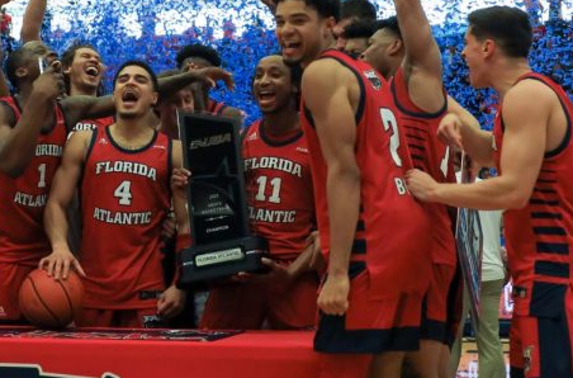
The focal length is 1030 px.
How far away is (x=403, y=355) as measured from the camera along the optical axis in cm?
387

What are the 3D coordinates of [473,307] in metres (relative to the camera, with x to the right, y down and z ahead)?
(0.78, 0.50, 4.46)

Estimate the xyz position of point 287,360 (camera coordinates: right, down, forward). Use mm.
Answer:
(0, 564, 3444)

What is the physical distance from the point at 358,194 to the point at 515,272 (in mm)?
587

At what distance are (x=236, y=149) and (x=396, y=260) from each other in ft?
3.37

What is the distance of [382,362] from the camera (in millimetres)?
3607

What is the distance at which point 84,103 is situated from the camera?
487 cm

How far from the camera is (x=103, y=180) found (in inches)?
175

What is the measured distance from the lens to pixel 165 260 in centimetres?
491

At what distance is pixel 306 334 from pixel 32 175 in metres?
1.47

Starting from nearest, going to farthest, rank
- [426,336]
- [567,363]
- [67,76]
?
[567,363], [426,336], [67,76]

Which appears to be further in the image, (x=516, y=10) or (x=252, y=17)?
(x=252, y=17)

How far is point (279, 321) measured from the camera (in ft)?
14.6

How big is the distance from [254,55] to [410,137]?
7078 mm

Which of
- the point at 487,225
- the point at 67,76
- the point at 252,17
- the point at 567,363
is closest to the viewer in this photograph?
the point at 567,363

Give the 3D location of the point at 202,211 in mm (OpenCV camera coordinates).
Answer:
(-336, 88, 4109)

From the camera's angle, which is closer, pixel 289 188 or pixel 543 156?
pixel 543 156

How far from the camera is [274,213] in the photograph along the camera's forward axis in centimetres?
439

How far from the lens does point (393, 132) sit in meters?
3.56

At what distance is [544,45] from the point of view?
1033 cm

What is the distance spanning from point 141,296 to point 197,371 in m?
1.06

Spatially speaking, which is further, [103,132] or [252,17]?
[252,17]

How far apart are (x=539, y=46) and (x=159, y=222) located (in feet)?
22.1
